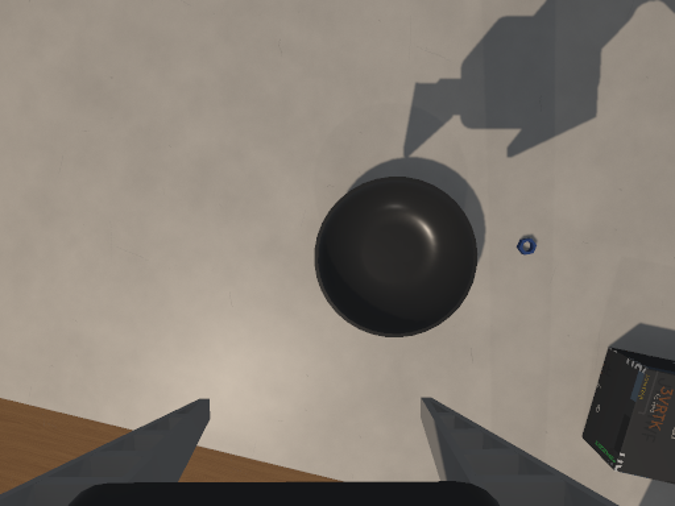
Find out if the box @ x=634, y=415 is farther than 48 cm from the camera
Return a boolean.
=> False
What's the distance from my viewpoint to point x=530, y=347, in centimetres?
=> 36.0 cm.
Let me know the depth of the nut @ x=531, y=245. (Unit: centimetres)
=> 34.6 cm.
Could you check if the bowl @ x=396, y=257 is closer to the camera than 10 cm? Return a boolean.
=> False
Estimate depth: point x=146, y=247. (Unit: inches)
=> 14.5 in.
